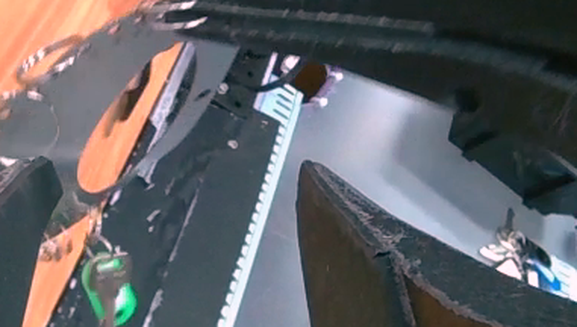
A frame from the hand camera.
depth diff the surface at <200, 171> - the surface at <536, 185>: -21.1 centimetres
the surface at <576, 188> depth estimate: 74.7 centimetres
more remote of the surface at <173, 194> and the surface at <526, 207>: The surface at <526, 207>
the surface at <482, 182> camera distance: 77.3 centimetres
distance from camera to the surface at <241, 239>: 55.6 centimetres
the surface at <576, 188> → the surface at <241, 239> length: 38.7 centimetres
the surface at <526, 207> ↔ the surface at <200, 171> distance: 41.2 centimetres
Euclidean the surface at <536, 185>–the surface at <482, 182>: 5.5 centimetres
